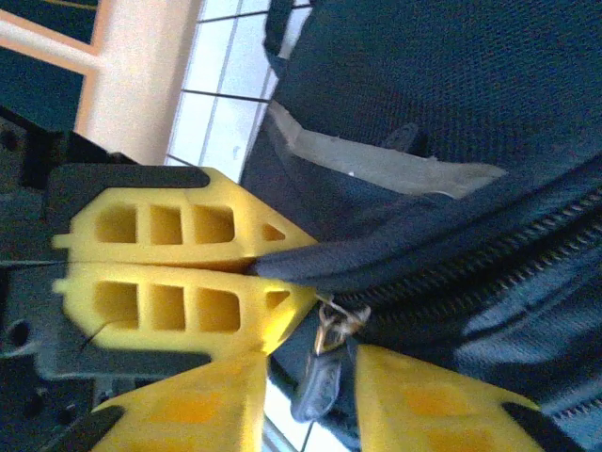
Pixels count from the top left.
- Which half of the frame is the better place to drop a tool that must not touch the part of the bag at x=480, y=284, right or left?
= left
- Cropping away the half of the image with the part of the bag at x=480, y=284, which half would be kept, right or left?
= left
